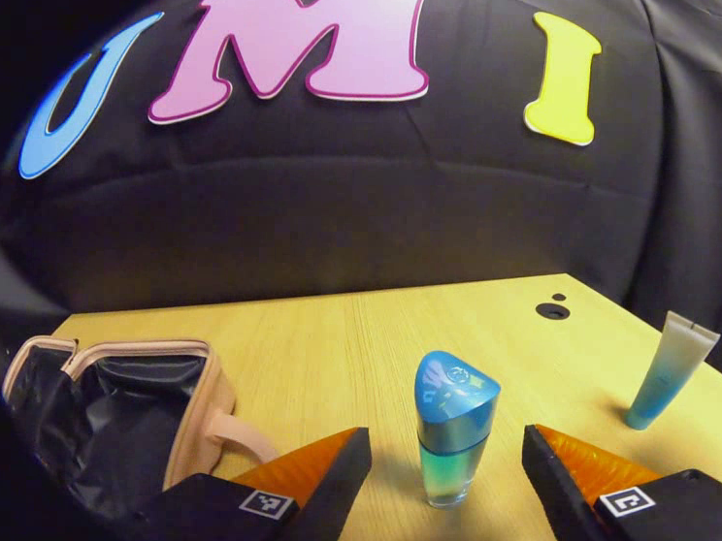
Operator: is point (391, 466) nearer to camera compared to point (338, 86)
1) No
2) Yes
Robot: 2
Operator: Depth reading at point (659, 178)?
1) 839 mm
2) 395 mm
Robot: 2
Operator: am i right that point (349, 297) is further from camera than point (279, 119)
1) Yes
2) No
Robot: 1
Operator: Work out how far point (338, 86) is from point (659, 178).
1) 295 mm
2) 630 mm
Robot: 2
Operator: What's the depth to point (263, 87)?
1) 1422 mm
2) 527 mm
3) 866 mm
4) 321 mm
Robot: 4
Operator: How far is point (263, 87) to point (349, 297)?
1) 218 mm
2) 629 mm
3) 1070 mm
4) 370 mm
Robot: 4
